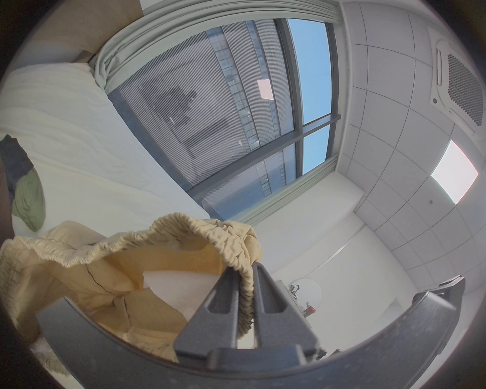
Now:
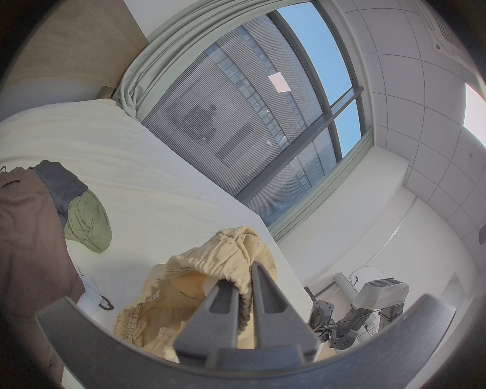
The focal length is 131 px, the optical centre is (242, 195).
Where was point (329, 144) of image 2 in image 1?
[293, 159]
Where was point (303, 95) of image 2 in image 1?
[279, 108]
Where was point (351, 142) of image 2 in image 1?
[314, 162]
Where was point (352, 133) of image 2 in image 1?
[317, 155]
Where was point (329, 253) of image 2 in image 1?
[272, 261]
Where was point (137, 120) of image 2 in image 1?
[104, 91]
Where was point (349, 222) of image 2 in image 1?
[295, 235]
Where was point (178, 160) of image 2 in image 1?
[133, 142]
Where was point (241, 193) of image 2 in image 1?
[197, 186]
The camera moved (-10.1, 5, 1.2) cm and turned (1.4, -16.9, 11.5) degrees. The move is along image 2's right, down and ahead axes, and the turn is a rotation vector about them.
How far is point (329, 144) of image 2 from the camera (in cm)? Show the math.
Same point in image 1: (293, 159)
Lens distortion: too large to triangulate
Depth by eye ≈ 161.0 cm
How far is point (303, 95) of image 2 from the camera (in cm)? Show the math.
Same point in image 1: (279, 108)
Lens distortion: too large to triangulate
Depth by eye ≈ 117.2 cm
